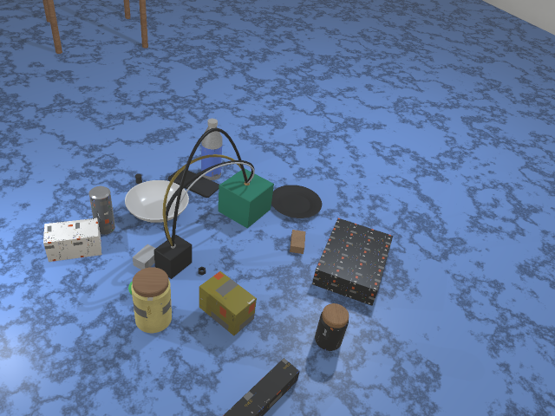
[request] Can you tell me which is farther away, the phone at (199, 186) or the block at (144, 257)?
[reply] the phone
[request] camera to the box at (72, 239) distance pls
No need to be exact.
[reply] approx. 4 feet
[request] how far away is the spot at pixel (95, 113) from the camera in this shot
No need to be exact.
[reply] approx. 6 feet
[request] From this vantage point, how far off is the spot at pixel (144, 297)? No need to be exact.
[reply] approx. 3 feet
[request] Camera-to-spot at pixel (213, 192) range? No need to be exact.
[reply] approx. 5 feet
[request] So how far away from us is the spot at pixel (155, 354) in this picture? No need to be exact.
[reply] approx. 4 feet
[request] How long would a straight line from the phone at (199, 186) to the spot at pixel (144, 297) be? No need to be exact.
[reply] approx. 2 feet
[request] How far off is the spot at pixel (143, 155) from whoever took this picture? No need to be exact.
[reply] approx. 5 feet
